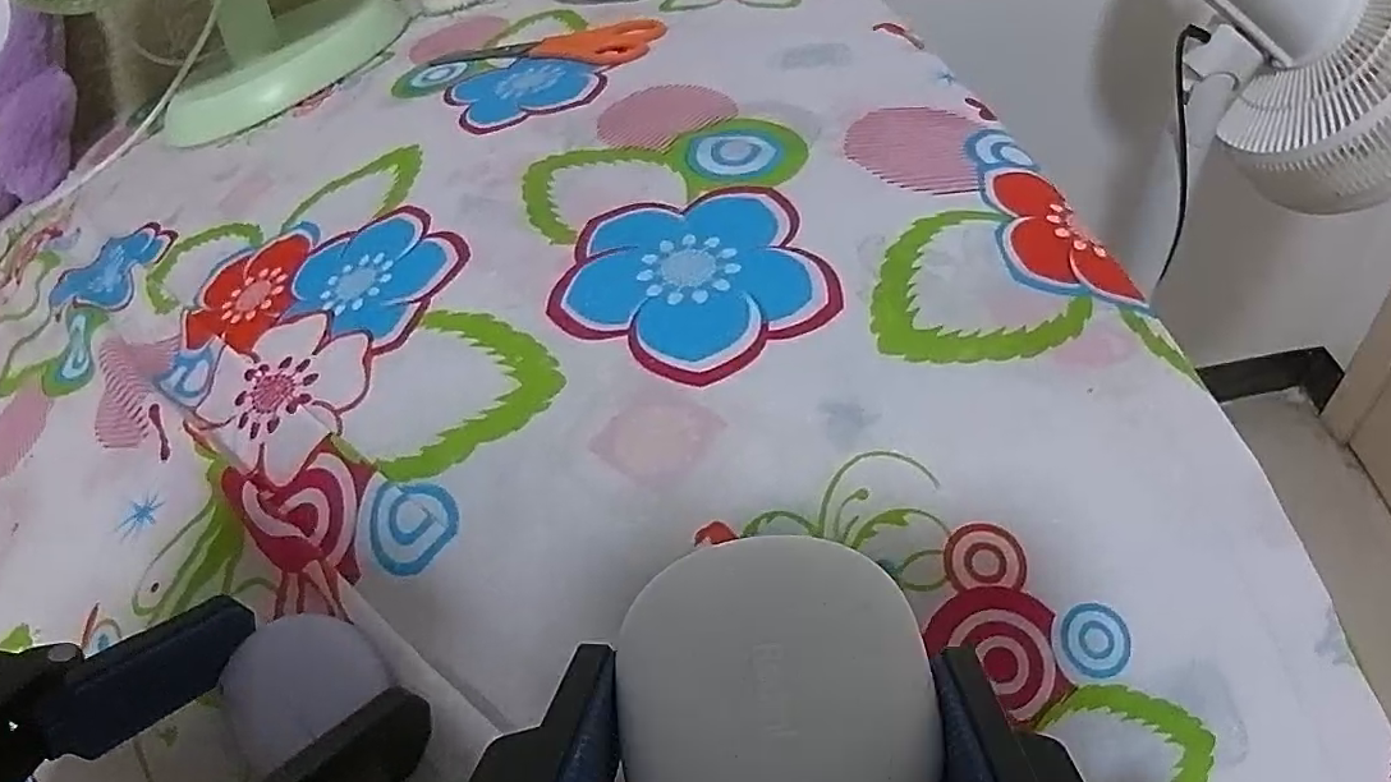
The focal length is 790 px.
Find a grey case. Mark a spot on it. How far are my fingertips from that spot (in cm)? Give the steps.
Where the fingertips would meet: pixel (781, 686), depth ≈ 12.9 cm
Grey case: pixel (776, 720), depth ≈ 10.3 cm
Forward = object depth - fingertip depth = 10.3 - 12.9 = -2.6 cm
Right of the fingertips ≈ -0.1 cm
Down from the fingertips ≈ -0.3 cm
Total distance = √(forward² + right² + down²) = √((-2.6)² + (-0.1)² + (-0.3)²) = 2.6 cm
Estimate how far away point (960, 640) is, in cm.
14.6
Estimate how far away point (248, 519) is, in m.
0.164
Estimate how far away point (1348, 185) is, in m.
0.406
